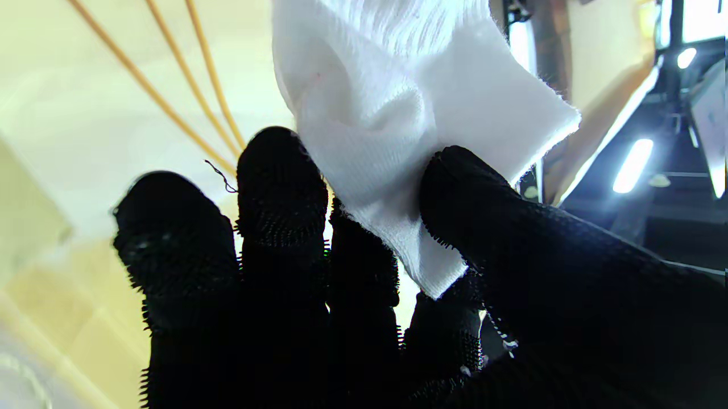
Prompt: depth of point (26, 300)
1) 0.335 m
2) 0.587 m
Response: 1) 0.335 m

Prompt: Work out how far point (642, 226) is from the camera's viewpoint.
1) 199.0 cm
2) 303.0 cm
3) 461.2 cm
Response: 2) 303.0 cm

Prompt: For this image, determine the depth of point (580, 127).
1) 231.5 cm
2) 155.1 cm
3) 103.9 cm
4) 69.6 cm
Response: 2) 155.1 cm

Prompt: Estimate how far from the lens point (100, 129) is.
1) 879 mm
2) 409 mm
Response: 2) 409 mm

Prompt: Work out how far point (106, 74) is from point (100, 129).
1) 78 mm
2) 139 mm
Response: 1) 78 mm

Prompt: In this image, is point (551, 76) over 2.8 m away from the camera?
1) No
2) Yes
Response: 1) No

